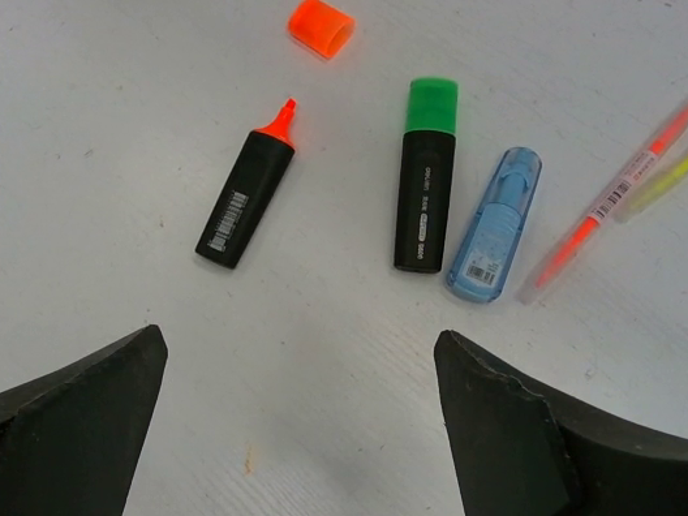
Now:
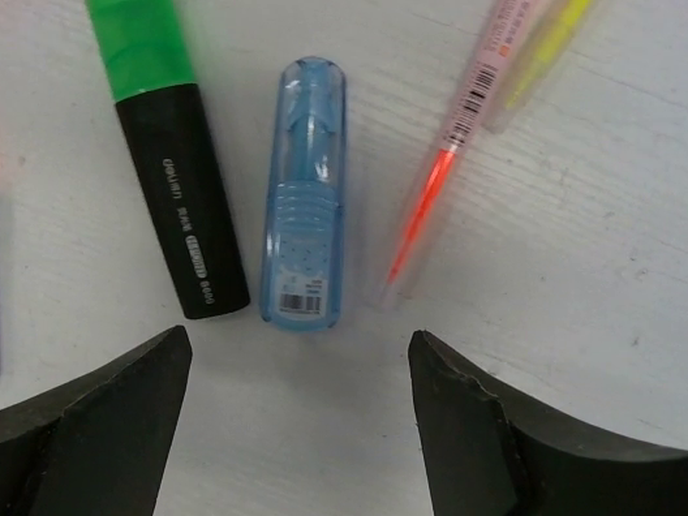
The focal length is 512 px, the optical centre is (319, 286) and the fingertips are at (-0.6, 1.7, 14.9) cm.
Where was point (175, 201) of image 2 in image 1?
[423, 191]
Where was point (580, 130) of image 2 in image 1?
[671, 237]
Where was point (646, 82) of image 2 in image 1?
out of view
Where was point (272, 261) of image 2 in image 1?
[470, 244]
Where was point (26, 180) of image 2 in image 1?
[320, 159]
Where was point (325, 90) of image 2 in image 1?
[529, 165]
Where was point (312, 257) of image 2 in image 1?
[496, 249]
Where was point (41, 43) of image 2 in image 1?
[364, 96]
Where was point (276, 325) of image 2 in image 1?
[457, 286]
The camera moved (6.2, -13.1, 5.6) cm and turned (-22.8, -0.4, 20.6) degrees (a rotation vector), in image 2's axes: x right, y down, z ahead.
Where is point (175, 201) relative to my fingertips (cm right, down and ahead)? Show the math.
Same point in image 1: (423, 191)
Lens distortion: small
With the camera's turn undone = (423, 191) rotated by (22.8, 0.4, -20.6) degrees = (358, -87)
Disparity in y = -87 - 201 = -288 px
Pixels from centre = -87 - 286 = -373 px
Depth = (focal length · move down - pixels from centre · move ahead) / disparity = (512 · (-13.1) - (-373) · 5.6) / (-288) = (-6707.2 - (-2088.8)) / (-288) = -4618.4 / (-288) = 16.0 cm
Right of the camera = (x - centre x) · depth / focal length = (175 - 319) · 16.0 / 512 = -4.5 cm
Down from the camera = (y - centre y) · depth / focal length = (201 - 286) · 16.0 / 512 = -2.7 cm
Offset = (right, down, depth) - fingertips = (-4.5, -2.7, 16.0) - (-0.6, 1.7, 14.9) = (-3.9, -4.4, 1.1) cm
Would closing now pinch that exact spot? no
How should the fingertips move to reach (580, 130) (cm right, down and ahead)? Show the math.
Same point in image 1: (671, 237)
Lens distortion: small
With the camera's turn undone = (671, 237) rotated by (22.8, 0.4, -20.6) degrees = (655, -142)
Disparity in y = -142 - 130 = -272 px
Pixels from centre = -142 - 286 = -428 px
Depth = (focal length · move down - pixels from centre · move ahead) / disparity = (512 · (-13.1) - (-428) · 5.6) / (-272) = (-6707.2 - (-2396.8)) / (-272) = -4310.4 / (-272) = 15.8 cm
Right of the camera = (x - centre x) · depth / focal length = (580 - 319) · 15.8 / 512 = 8.1 cm
Down from the camera = (y - centre y) · depth / focal length = (130 - 286) · 15.8 / 512 = -4.8 cm
Offset = (right, down, depth) - fingertips = (8.1, -4.8, 15.8) - (-0.6, 1.7, 14.9) = (8.7, -6.5, 0.9) cm
Would closing now pinch that exact spot? no
